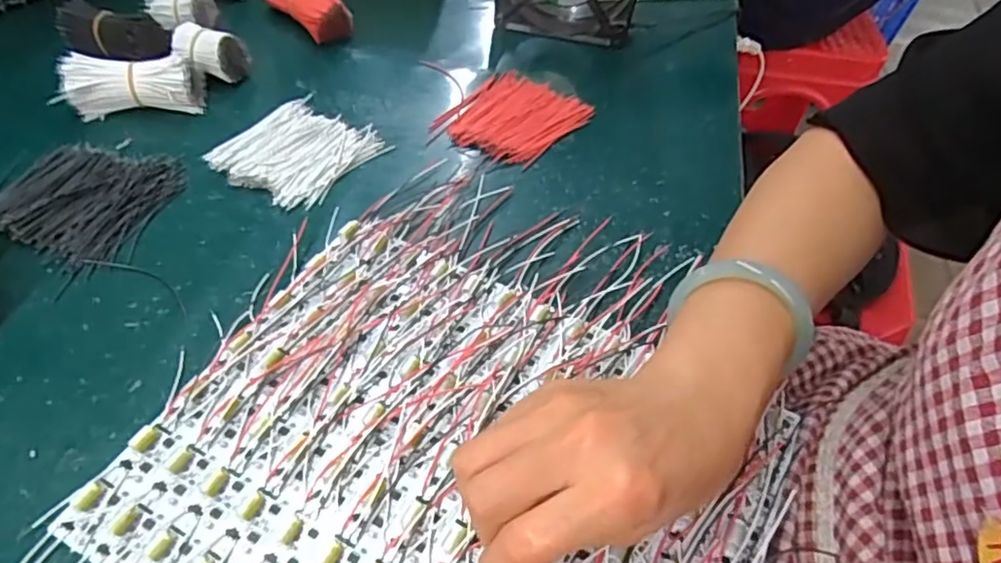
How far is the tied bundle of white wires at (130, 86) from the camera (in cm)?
46.1
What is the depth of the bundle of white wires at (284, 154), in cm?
44.8
